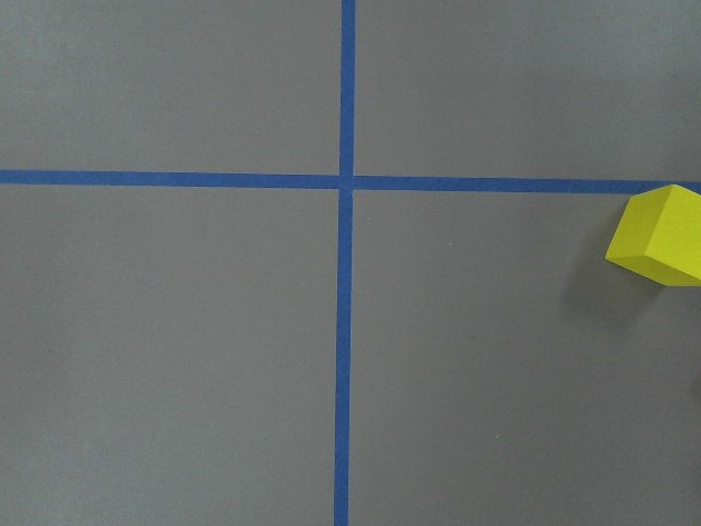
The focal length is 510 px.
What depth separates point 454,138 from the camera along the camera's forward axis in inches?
14.45

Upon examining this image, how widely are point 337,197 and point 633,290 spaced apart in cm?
22.1

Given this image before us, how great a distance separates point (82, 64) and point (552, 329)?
15.16 inches

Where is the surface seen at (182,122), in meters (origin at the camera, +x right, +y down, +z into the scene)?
(-0.119, -0.100, 0.366)

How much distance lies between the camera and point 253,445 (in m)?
0.362

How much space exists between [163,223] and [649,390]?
1.201 ft

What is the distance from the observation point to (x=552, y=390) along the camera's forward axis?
36.4cm

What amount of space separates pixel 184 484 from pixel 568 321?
29.6 cm

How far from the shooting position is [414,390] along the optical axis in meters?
0.363

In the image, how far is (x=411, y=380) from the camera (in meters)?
0.363

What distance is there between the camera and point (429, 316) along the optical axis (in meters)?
0.364

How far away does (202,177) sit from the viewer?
1.194 ft

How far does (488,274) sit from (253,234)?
0.169 m

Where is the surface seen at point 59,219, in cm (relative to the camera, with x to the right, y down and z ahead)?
(-20.7, -3.1, 36.4)

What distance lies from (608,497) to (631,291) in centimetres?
14.8

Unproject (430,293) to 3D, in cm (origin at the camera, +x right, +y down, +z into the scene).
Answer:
(5.7, 2.2, 36.5)

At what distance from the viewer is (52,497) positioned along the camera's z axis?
0.360 m

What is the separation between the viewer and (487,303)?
365 mm
